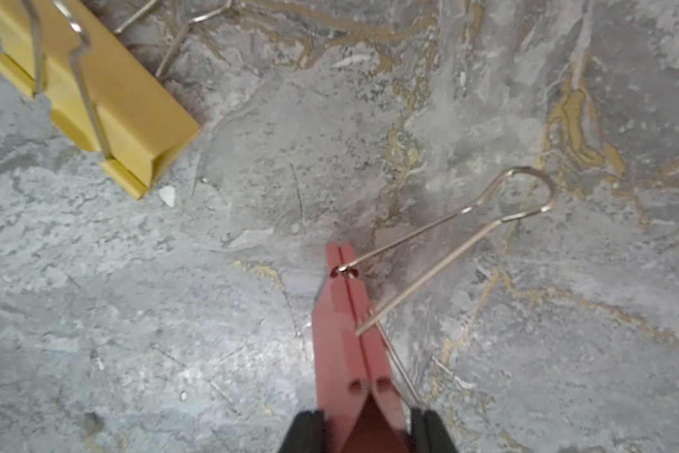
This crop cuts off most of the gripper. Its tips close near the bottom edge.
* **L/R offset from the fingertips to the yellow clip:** 2.5 in left
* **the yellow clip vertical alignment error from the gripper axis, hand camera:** 2.2 in up
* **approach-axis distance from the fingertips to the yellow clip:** 1.5 in
